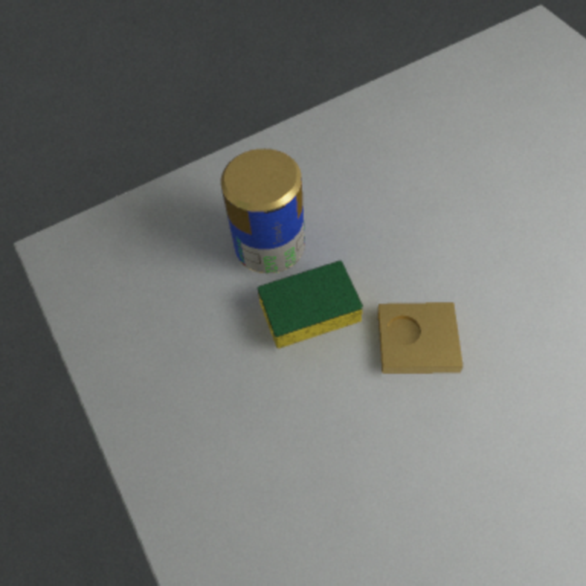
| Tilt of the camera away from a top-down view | 31° |
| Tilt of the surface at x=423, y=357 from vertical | 90° |
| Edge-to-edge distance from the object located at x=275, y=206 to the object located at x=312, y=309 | 0.024 metres |
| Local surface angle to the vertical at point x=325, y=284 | 90° |
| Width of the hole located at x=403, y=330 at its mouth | 0.031 metres |
